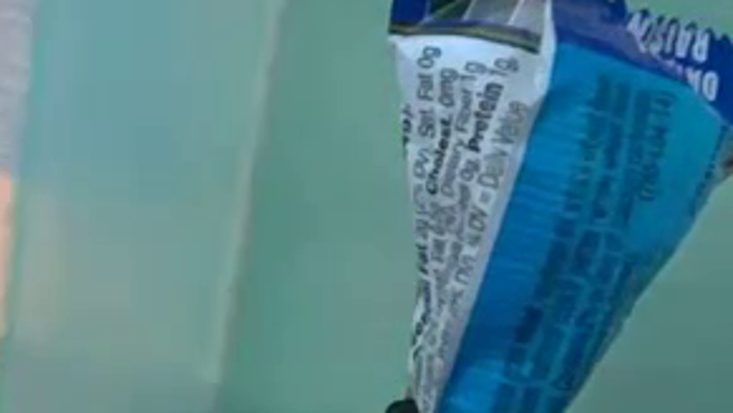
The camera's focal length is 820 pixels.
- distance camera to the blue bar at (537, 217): 78 millimetres
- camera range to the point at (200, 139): 201 millimetres
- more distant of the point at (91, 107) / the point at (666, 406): the point at (91, 107)
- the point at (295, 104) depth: 193 millimetres
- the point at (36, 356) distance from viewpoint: 218 millimetres
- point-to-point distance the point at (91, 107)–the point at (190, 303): 55 millimetres
